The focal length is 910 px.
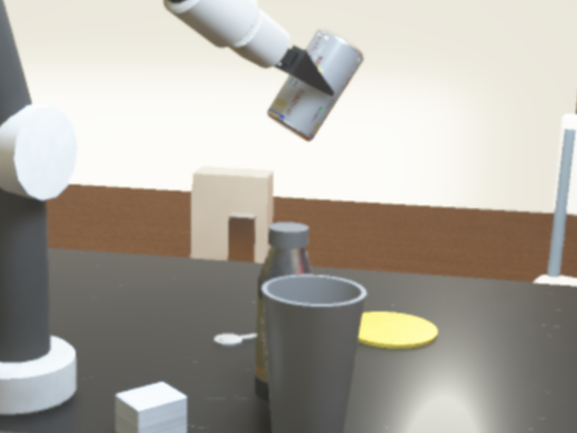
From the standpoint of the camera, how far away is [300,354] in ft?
1.931

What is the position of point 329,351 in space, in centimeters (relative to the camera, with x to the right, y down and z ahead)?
(2.7, 8.8, 58.9)

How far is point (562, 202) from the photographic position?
2170 millimetres

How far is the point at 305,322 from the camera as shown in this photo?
1.906ft

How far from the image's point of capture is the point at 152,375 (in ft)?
2.390

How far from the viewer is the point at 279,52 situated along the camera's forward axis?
0.986m

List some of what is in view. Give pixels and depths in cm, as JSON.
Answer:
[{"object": "block", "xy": [150, 415], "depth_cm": 60.5}, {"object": "cup", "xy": [311, 357], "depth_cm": 58.8}, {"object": "can", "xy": [308, 101], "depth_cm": 106.1}]

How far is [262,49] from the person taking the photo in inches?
38.23

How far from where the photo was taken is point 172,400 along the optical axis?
615 millimetres

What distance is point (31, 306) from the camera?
2.130 feet
